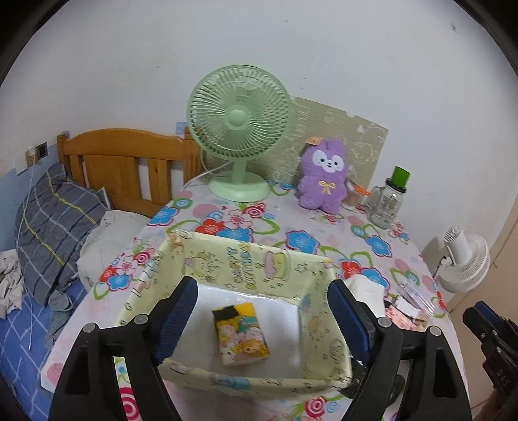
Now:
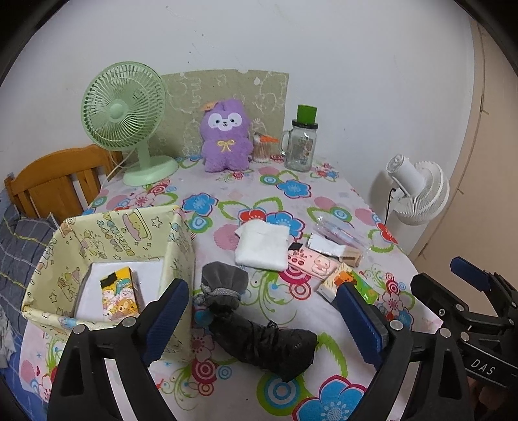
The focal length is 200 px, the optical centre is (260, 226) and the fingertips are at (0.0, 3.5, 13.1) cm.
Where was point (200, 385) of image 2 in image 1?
[310, 418]
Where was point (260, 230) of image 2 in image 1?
[367, 288]
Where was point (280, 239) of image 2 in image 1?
[380, 297]
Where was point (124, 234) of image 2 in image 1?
[255, 269]
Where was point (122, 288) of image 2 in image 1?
[248, 326]
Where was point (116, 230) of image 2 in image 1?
[248, 263]
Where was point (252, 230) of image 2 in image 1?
[360, 285]
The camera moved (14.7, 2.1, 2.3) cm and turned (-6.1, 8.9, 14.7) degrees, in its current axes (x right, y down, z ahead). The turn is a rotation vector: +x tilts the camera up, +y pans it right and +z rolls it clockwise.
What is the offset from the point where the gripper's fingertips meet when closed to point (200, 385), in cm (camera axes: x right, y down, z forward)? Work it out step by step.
Same point in image 1: (310, 418)
Lens distortion: too large to triangulate
Estimated depth ≈ 15.0 cm
Right of the camera ≈ -6.2 cm
Down from the camera ≈ 16.4 cm
Offset = (right, down, depth) − fingertips = (-6.2, 16.4, 15.0) − (0.0, 3.5, 13.1) = (-6.2, 12.9, 1.9) cm
Is that point where the fingertips would close? no
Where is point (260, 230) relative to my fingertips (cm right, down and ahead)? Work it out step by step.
Same point in image 1: (367, 288)
Lens distortion: too large to triangulate
Estimated depth ≈ 30.3 cm
Right of the camera = (x − centre x) × depth / focal length = (260 − 260) × 30.3 / 200 = 0.0 cm
Down from the camera = (y − centre y) × depth / focal length = (230 − 226) × 30.3 / 200 = 0.6 cm
Offset = (right, down, depth) − fingertips = (0.0, 0.6, 30.3) − (0.0, 3.5, 13.1) = (0.0, -2.9, 17.2) cm
Is that point where the fingertips would close? no
